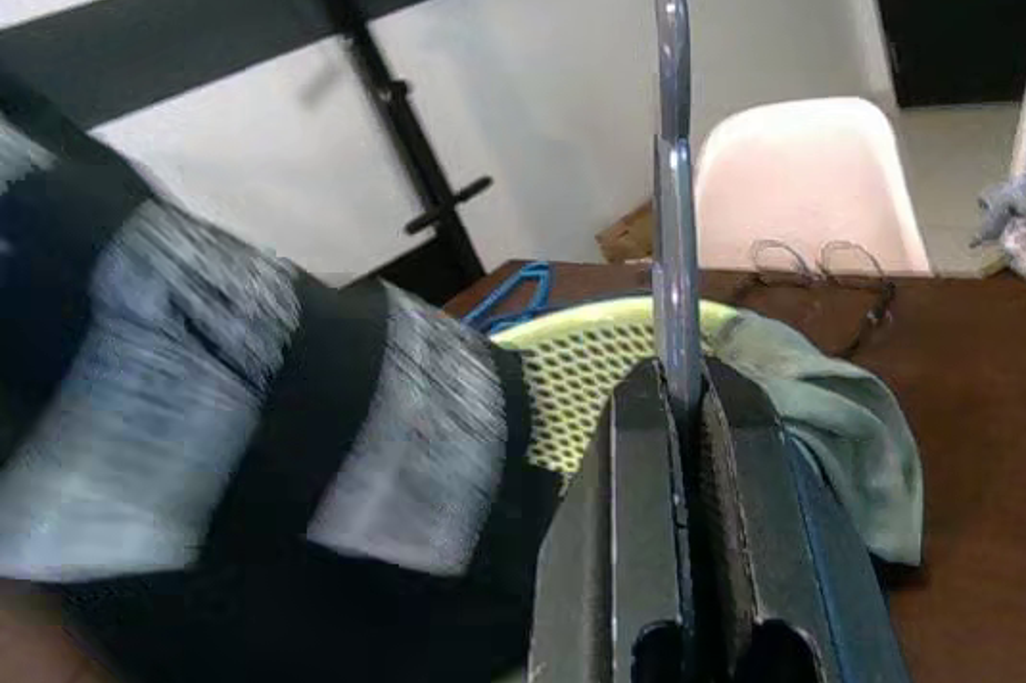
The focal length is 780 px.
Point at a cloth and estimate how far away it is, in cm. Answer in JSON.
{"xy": [837, 411], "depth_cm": 36.3}
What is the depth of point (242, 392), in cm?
24.5
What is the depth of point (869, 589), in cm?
6.9
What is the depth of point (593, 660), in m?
0.064
